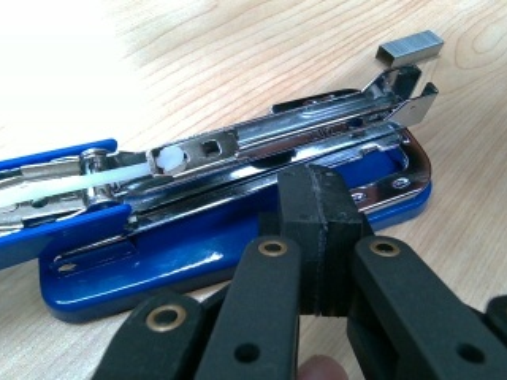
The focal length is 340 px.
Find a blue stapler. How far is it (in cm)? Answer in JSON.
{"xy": [133, 222], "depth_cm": 9.7}
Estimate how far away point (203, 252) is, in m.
0.103
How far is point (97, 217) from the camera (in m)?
0.084
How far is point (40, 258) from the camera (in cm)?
9.7
